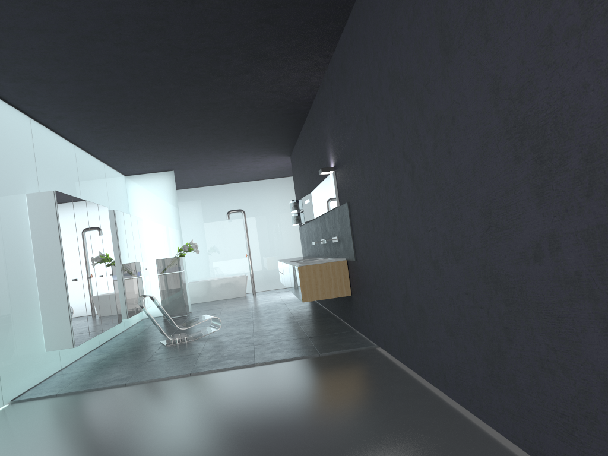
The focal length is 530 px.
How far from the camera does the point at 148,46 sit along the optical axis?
19.3 feet

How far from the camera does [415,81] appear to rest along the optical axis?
4.00 metres

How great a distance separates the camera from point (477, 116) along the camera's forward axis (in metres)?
3.07

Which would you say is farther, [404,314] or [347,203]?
[347,203]

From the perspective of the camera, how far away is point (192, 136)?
1046cm

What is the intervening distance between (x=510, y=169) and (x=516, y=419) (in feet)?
4.80

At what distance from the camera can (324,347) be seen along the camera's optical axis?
687 centimetres

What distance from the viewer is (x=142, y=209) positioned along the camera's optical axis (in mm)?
13802

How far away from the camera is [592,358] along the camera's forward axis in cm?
229

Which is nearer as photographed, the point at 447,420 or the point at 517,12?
the point at 517,12

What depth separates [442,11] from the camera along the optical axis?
3.37 metres

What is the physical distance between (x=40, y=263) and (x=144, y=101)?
2.77 meters

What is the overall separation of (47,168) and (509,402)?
25.0 ft

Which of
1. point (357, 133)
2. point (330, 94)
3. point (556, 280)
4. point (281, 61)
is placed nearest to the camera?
point (556, 280)

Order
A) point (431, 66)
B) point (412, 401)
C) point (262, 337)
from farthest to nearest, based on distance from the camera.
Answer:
point (262, 337)
point (412, 401)
point (431, 66)

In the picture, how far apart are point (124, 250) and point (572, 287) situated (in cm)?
992

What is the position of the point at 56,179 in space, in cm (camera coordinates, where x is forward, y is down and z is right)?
(860, -99, -405)

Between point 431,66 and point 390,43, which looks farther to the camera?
point 390,43

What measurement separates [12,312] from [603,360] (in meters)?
6.44

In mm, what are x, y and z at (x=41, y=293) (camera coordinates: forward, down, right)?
(7305, 751, -3638)

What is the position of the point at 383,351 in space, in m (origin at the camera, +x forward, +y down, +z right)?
(6.28, 1.33, 0.94)

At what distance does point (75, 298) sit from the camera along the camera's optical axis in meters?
7.59

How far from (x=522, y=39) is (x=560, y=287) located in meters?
1.19
